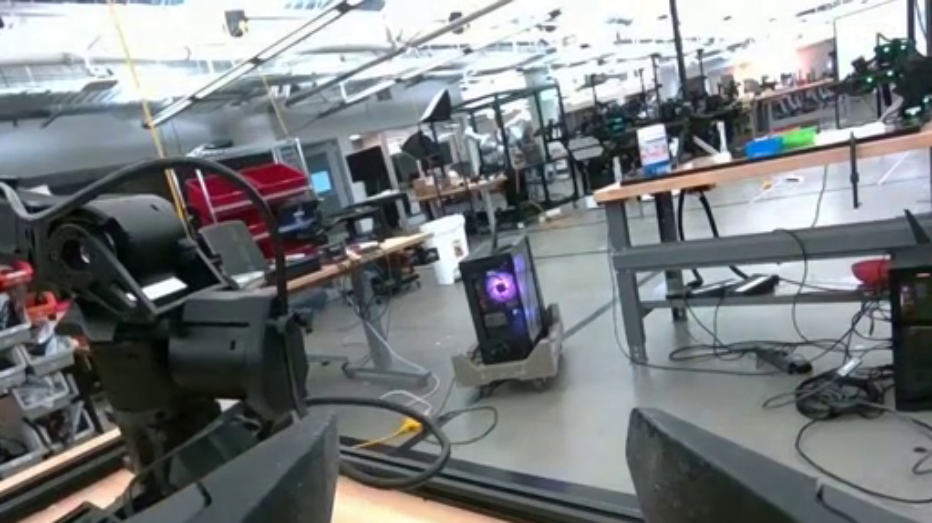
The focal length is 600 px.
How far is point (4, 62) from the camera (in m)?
3.715
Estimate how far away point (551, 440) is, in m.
2.163
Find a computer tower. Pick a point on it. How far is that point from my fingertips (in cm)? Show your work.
Where the fingertips would meet: pixel (482, 433), depth ~ 10.9 cm
Computer tower: pixel (500, 279), depth ~ 250.8 cm
Ahead = object depth - fingertip depth = 250.8 - 10.9 = 239.9 cm
Right of the fingertips ~ 30.8 cm
Down from the fingertips ~ -23.9 cm
Distance = sqrt(ahead**2 + right**2 + down**2) = sqrt(239.9**2 + 30.8**2 + (-23.9)**2) = 243.0 cm
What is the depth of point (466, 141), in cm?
472.7
